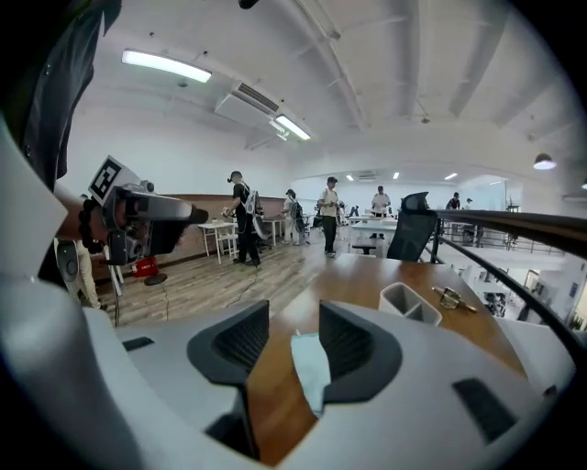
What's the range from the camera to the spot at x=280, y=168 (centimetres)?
~440.5cm

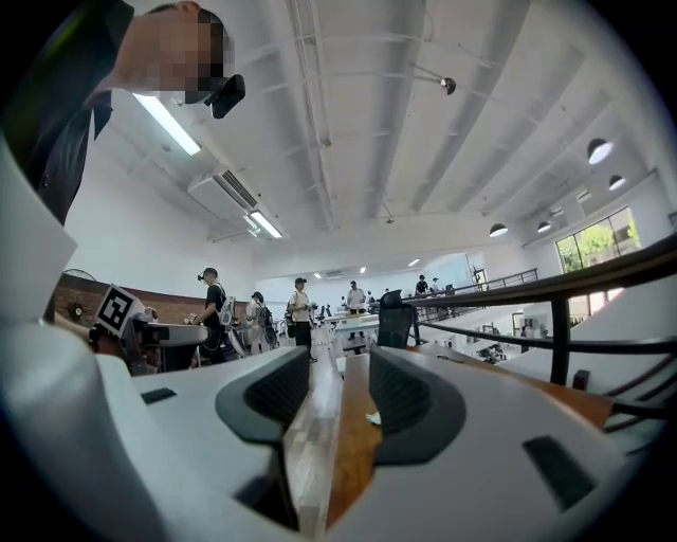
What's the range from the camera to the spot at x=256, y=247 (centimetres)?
~472.8cm

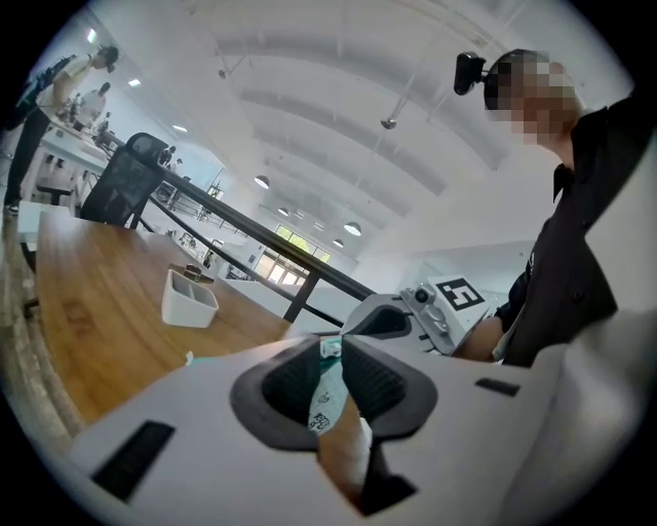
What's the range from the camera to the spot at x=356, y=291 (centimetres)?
~73.8cm

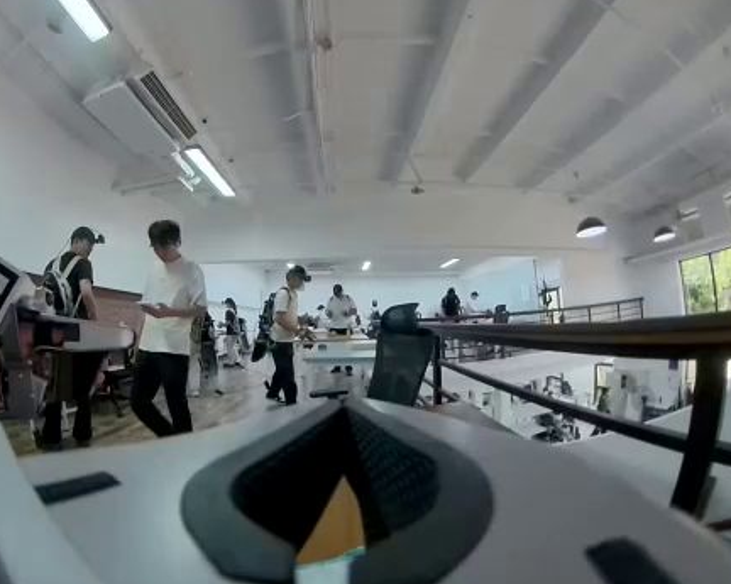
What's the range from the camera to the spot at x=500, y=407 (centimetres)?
~400.1cm

